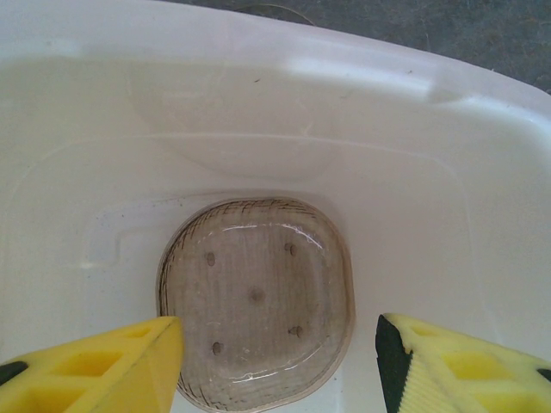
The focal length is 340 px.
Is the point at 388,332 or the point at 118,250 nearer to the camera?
the point at 388,332

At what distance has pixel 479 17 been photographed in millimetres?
404

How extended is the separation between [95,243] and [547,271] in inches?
9.81

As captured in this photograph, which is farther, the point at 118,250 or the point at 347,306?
the point at 347,306

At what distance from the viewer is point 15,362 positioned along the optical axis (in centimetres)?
6.7

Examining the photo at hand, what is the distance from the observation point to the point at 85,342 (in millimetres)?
75

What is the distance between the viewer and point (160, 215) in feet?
0.775

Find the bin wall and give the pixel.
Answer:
[258,103]

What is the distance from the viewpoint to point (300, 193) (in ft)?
0.819

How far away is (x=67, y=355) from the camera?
0.230ft

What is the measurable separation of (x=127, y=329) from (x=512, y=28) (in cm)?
55.1

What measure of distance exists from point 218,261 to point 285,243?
53mm

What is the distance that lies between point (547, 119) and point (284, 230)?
0.171 m

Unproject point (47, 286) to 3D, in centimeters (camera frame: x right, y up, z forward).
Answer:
(-13.8, -4.9, 20.8)

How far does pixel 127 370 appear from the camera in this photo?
0.065 metres

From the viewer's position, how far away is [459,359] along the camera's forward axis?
0.230ft

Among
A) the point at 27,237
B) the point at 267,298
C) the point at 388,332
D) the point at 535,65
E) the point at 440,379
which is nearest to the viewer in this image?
the point at 440,379

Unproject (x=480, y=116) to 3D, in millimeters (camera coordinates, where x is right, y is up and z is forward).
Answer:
(77, 33, 124)
